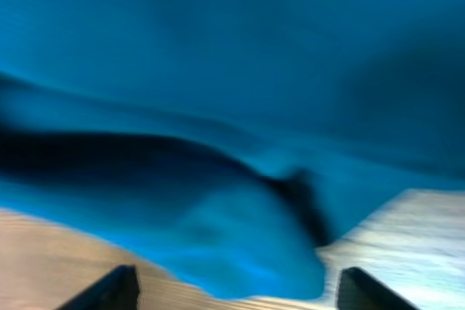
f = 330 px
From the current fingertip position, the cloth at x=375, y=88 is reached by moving 6.9 centimeters right, 3.6 centimeters up and 9.6 centimeters forward.
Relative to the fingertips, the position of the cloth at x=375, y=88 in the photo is higher.
